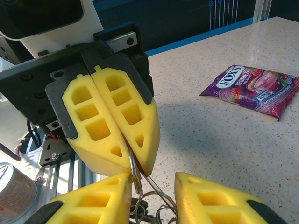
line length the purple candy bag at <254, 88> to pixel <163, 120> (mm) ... 195
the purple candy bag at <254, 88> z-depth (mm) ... 365
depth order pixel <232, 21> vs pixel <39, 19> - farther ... pixel <232, 21>
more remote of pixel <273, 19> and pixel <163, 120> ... pixel <273, 19>
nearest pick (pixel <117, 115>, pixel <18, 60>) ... pixel <117, 115>
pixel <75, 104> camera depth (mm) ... 100
